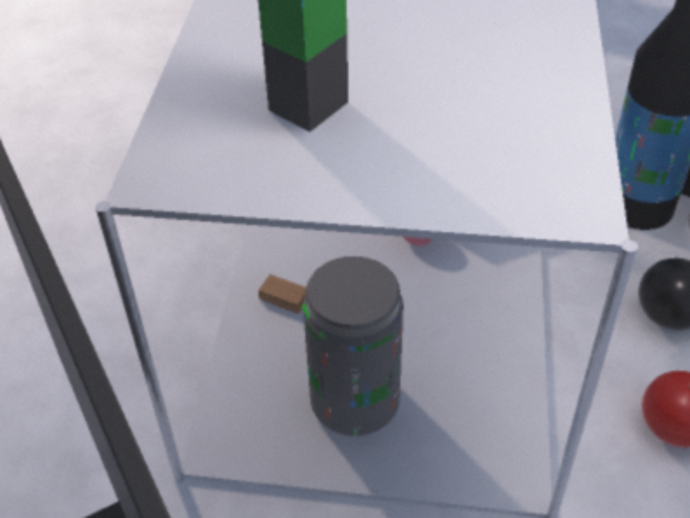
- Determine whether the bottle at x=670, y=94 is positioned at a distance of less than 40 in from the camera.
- yes
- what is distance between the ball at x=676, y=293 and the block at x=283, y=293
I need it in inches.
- roughly 14.0 in
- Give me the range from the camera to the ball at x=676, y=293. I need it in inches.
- roughly 32.3 in
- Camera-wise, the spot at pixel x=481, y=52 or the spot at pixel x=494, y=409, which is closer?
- the spot at pixel x=481, y=52
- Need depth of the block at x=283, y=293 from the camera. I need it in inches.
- roughly 34.5 in
